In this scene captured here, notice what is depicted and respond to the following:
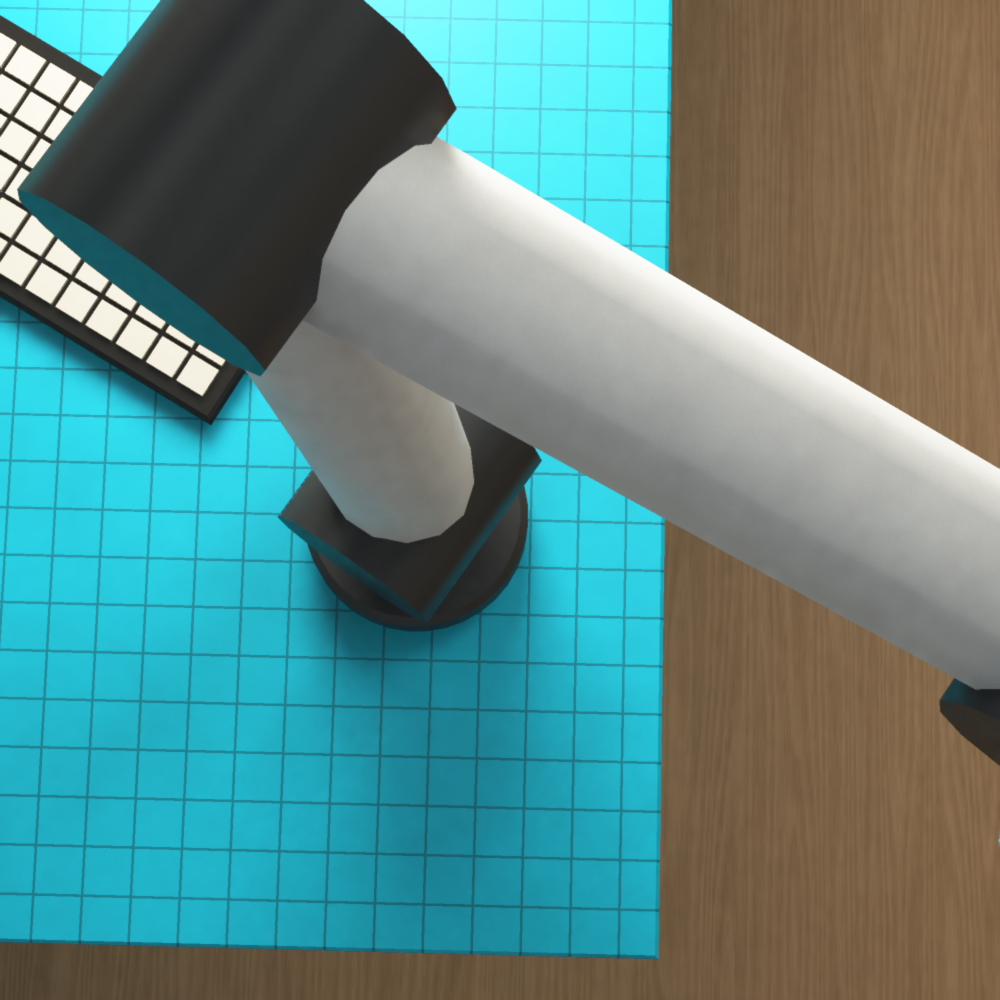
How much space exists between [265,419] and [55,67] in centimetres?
22.2

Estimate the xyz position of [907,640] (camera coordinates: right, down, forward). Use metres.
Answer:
(0.131, 0.045, 0.755)

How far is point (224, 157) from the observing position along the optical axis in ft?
2.089

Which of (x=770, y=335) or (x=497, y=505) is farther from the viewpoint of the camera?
(x=497, y=505)

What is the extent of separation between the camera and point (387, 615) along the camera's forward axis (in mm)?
1193

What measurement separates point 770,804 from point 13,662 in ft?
3.306

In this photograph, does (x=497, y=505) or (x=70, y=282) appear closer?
(x=497, y=505)

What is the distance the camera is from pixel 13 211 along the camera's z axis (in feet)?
4.084

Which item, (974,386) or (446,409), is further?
(974,386)

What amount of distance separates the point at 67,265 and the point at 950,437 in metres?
1.102

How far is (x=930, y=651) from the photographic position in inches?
29.79

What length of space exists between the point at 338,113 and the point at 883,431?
0.202 meters

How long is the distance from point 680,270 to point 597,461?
4.825 ft

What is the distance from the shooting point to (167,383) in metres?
1.233

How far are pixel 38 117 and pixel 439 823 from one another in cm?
43.2

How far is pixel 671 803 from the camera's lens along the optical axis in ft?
6.829

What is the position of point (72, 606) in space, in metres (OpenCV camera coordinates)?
(-0.224, 0.056, 1.228)

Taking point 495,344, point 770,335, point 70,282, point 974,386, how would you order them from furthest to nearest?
point 974,386
point 70,282
point 770,335
point 495,344

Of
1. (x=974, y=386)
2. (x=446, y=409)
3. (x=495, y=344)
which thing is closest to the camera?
(x=495, y=344)

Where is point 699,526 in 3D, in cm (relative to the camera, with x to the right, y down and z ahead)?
(6.2, 0.8, 72.8)

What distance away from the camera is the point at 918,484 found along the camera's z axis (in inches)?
28.62

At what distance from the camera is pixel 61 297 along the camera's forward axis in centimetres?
123.7

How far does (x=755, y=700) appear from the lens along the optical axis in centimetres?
209.6
